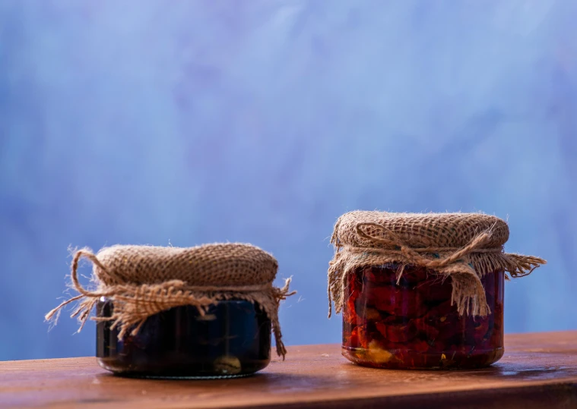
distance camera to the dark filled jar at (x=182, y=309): 509 mm.
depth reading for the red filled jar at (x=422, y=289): 560 mm.
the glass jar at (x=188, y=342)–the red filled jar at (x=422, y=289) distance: 124 mm.
